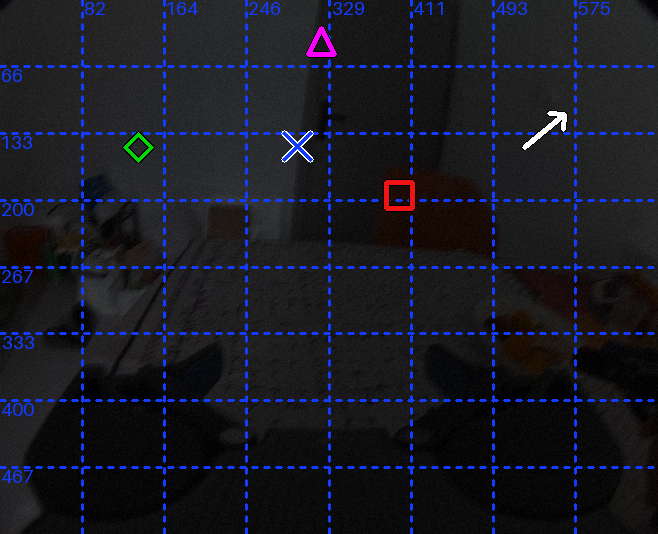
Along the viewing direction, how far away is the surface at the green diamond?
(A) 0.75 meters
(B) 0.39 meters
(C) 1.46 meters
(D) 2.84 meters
(C)
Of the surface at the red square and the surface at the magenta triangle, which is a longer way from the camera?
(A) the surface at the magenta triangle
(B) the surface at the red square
(A)
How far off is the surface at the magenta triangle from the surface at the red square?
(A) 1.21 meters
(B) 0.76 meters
(A)
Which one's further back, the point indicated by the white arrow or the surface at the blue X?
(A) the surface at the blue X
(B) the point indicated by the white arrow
(A)
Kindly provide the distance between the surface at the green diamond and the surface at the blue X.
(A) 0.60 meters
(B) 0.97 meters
(B)
